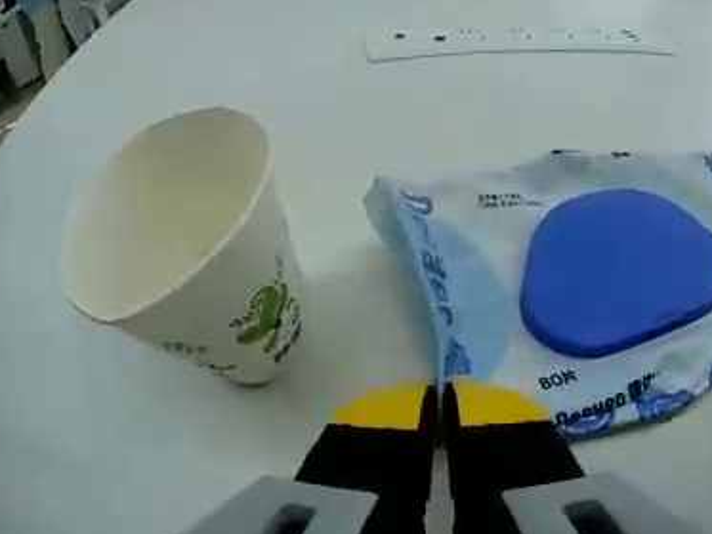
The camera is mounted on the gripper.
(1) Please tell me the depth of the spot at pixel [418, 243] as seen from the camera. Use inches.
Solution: 5.8
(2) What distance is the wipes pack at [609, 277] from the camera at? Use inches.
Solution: 5.3
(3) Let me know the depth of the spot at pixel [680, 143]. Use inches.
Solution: 7.4
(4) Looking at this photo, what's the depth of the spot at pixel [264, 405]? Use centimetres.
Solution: 14.6
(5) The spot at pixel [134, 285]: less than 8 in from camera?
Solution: Yes.
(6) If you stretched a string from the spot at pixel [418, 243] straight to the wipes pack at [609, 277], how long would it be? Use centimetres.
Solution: 7.8
